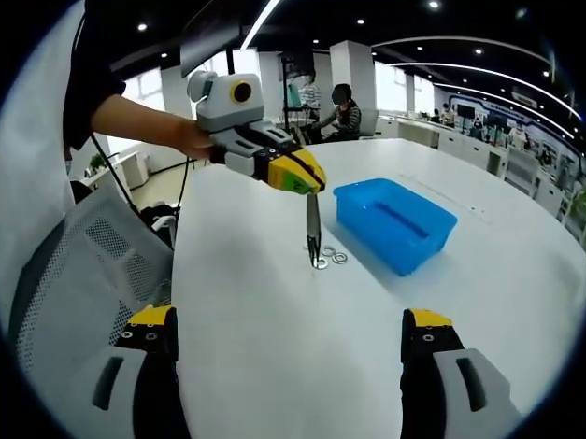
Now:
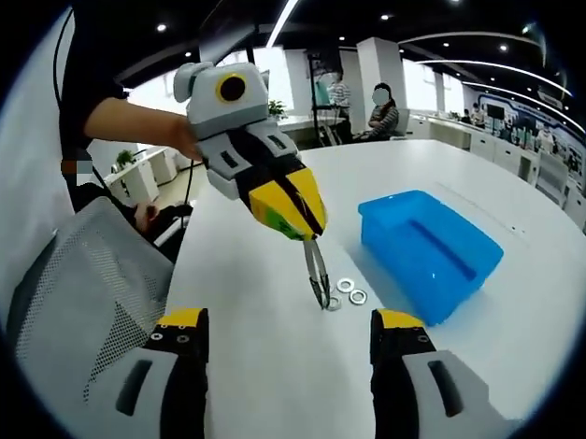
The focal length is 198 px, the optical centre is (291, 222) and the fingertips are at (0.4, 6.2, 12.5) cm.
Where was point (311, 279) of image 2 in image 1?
[308, 236]
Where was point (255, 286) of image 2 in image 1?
[253, 257]
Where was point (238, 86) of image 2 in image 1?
[246, 90]
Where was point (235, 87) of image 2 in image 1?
[244, 91]
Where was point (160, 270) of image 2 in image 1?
[160, 253]
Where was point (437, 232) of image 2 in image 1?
[400, 210]
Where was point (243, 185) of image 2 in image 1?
[261, 160]
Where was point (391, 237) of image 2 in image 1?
[362, 213]
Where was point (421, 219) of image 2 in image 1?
[386, 201]
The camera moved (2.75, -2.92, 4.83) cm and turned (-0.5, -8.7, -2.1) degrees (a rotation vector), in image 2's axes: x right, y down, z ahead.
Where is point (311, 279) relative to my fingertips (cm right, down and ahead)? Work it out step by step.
Same point in image 1: (308, 236)
Lens distortion: small
With the camera's turn undone = (308, 236) rotated by (0.5, 8.7, 2.1) degrees = (338, 236)
Disparity in y = 236 - 279 = -43 px
Pixels from centre = 236 - 222 = 14 px
Depth = (focal length × move down - pixels from centre × move ahead) / disparity = (198 × (-2.92) - 14 × 4.83) / (-43) = (-578.16 - 67.62) / (-43) = -645.78 / (-43) = 15.0 cm
Right of the camera ≈ 1.5 cm
Down from the camera ≈ 4.5 cm
Offset = (right, down, depth) - fingertips = (1.5, 4.5, 15.0) - (0.4, 6.2, 12.5) = (1.1, -1.7, 2.5) cm
Between the fingers? no
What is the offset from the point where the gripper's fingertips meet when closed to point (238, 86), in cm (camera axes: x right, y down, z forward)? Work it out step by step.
Same point in image 1: (246, 90)
Lens distortion: noticeable, but triangulation still works here
With the camera's turn undone = (246, 90) rotated by (0.5, 8.7, 2.1) degrees = (281, 89)
Disparity in x = 281 - 238 = 43 px
Pixels from centre = 281 - 291 = -10 px
Depth = (focal length × move right - pixels from centre × move ahead) / disparity = (198 × 2.75 - (-10) × 4.83) / 43 = (544.5 - (-48.3)) / 43 = 592.8 / 43 = 13.8 cm
Right of the camera ≈ -4.6 cm
Down from the camera ≈ -11.9 cm
Offset = (right, down, depth) - fingertips = (-4.6, -11.9, 13.8) - (0.4, 6.2, 12.5) = (-5.0, -18.1, 1.3) cm
Between the fingers? no
